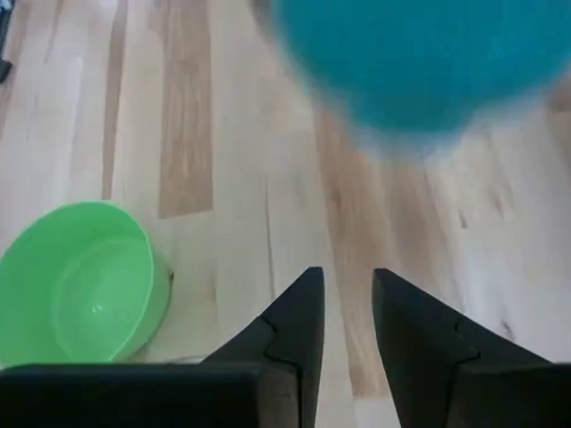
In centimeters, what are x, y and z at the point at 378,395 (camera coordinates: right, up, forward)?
(5.8, -11.2, 23.3)

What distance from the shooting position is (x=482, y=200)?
26.4 centimetres

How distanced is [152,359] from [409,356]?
0.24 m

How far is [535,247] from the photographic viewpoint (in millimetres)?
244

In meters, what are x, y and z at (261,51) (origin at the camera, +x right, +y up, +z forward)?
(-0.022, 0.149, 0.358)

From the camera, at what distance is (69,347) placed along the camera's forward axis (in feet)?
0.93

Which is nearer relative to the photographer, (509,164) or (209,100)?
(509,164)

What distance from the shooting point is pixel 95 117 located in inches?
14.47

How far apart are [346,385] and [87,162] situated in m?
0.28

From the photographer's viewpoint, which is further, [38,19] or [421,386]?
[38,19]

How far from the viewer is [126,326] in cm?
28.2

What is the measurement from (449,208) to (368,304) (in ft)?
0.29

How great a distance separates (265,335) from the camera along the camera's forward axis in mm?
67

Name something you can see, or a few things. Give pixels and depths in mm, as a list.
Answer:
- green bowl (70, 285): 302 mm

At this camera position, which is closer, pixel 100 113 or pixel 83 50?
pixel 100 113

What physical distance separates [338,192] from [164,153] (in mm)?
153

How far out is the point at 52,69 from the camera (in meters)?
0.40

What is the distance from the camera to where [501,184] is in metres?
0.27
